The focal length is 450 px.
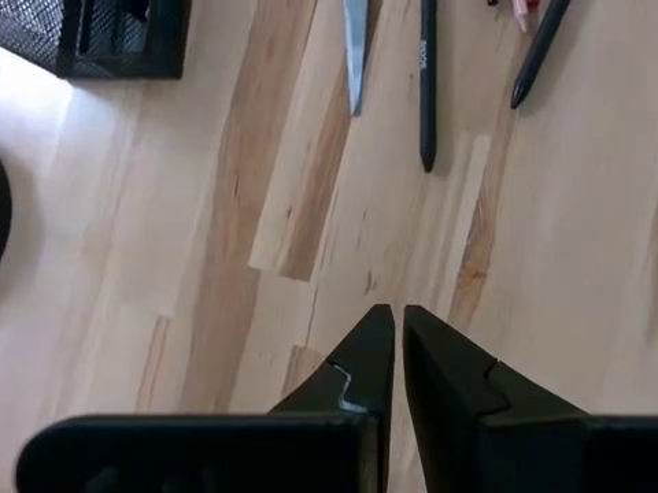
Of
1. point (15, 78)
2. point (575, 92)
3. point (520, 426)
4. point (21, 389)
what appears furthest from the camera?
point (15, 78)

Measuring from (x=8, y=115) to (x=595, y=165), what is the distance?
433 millimetres

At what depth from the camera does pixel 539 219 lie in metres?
0.248

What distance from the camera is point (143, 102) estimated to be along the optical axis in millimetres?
337

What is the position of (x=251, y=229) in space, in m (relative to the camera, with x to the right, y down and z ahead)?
(-0.051, -0.011, 0.301)

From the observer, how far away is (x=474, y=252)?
0.257 metres

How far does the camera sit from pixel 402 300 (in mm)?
267

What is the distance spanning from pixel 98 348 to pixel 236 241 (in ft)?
0.426

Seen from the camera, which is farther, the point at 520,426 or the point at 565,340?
the point at 565,340

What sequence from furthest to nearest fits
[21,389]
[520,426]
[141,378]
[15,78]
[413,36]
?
1. [15,78]
2. [21,389]
3. [141,378]
4. [413,36]
5. [520,426]

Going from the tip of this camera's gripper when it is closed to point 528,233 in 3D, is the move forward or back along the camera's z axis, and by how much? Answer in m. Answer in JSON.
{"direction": "forward", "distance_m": 0.141}

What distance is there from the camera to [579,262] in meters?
0.240

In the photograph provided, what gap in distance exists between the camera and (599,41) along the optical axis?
24.7cm

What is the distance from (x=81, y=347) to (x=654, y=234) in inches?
14.96

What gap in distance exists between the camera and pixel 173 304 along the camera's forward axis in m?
0.313

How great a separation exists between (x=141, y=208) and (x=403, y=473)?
9.98 inches

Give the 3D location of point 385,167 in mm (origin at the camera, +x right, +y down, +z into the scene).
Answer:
(36, -50, 278)

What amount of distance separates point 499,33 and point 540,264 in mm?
144

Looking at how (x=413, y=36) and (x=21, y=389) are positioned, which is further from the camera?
(x=21, y=389)

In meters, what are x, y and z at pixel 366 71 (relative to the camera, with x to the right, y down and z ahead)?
(0.025, -0.114, 0.288)

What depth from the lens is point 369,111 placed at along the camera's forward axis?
0.934 feet

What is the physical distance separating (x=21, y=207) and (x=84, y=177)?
0.061 m

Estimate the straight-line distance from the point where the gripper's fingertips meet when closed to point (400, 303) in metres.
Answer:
0.161

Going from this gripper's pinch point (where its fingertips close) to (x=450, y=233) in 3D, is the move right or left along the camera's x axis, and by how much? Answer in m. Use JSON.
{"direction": "right", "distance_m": 0.054}

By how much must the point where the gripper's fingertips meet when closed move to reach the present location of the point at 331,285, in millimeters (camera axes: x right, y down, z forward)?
(-17, 5, 173)

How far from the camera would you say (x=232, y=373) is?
295 mm

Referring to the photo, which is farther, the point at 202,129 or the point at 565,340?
the point at 202,129
